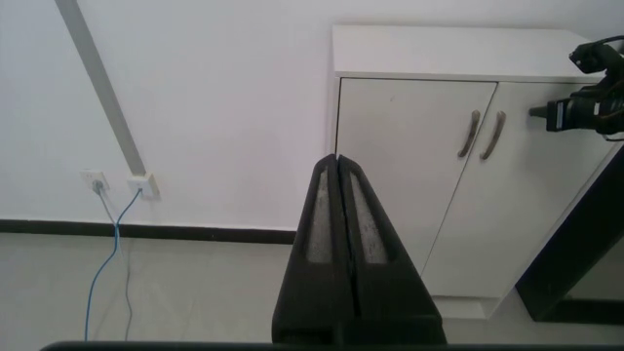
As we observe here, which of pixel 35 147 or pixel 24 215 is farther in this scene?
pixel 24 215

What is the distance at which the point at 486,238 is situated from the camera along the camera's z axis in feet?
2.267

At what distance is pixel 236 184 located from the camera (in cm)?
97.2

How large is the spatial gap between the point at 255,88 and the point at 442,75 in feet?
1.472

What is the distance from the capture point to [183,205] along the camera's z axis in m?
1.037

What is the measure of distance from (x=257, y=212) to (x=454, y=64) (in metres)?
0.739

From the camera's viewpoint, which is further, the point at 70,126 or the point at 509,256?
the point at 70,126

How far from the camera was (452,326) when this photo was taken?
0.929 meters

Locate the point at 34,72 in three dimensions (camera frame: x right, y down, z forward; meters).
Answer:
(-0.656, -0.253, 0.760)

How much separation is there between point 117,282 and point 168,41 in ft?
2.534

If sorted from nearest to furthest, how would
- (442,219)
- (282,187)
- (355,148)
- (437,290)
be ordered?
(355,148) → (442,219) → (437,290) → (282,187)

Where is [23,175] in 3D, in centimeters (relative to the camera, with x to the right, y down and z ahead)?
(-88.0, -1.0, 98.1)

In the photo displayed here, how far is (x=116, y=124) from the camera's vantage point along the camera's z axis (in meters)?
0.824

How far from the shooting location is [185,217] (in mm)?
1076

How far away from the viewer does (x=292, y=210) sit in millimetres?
1037

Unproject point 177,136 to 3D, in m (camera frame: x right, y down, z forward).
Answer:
(-0.355, -0.116, 0.861)

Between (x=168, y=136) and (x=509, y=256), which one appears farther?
(x=168, y=136)

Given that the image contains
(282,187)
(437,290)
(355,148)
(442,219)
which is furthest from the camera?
(282,187)

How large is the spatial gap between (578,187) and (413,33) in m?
0.420

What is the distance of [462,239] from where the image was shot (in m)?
0.698

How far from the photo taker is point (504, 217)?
648 millimetres

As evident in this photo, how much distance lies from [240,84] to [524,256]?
0.766m

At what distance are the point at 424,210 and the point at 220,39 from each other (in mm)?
562
